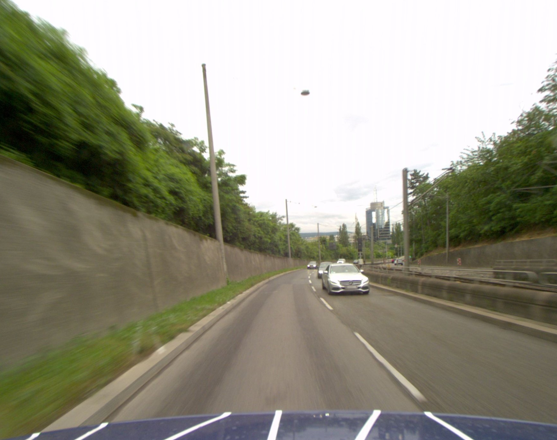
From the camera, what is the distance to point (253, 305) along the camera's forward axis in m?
10.9

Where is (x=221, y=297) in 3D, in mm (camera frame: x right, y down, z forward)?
(-2271, 3089, 11201)

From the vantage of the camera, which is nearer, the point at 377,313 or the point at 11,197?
the point at 11,197

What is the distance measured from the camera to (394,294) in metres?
12.4

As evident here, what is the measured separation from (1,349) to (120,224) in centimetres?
363

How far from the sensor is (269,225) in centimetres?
3562

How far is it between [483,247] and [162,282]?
1593 inches

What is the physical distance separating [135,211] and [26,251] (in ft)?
19.6

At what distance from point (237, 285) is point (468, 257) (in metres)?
37.1

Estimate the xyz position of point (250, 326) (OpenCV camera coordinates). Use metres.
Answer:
(-0.75, 2.80, 7.33)

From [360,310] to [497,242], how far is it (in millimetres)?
35178

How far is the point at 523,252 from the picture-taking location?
29094 mm

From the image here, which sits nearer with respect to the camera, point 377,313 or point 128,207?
point 377,313

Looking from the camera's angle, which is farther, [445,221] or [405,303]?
[445,221]

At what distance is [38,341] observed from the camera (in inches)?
149

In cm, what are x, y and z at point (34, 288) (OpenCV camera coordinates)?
(-340, 96, 397)

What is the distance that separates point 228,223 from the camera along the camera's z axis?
20.7 metres

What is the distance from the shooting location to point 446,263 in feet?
151

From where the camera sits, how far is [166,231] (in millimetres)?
9034

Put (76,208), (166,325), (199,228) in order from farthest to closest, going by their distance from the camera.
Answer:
(199,228), (166,325), (76,208)

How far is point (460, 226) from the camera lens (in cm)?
4542

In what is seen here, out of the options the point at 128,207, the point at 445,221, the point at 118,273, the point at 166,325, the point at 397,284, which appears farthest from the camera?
the point at 445,221

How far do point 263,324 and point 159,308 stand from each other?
2.82 meters
